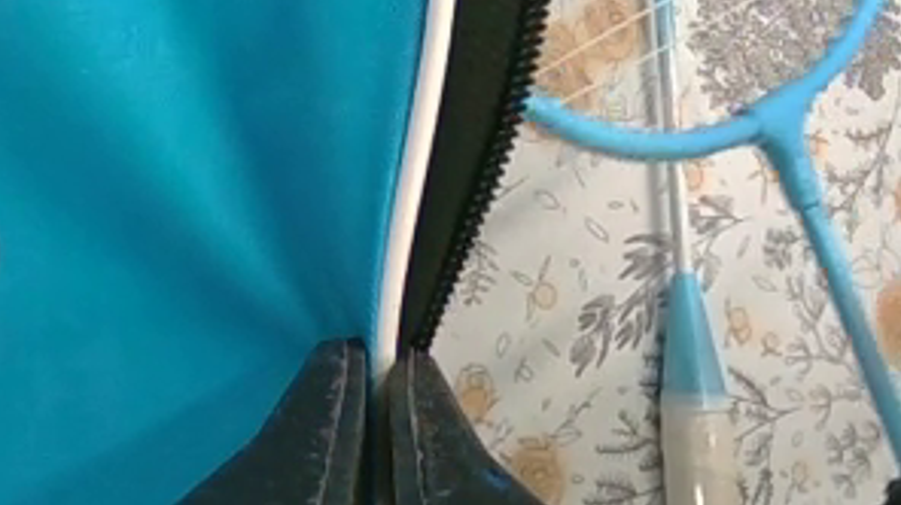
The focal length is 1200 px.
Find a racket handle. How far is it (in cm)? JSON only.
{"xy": [695, 424], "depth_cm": 42.2}
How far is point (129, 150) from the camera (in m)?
0.149
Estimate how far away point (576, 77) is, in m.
0.433
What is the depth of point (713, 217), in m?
0.465
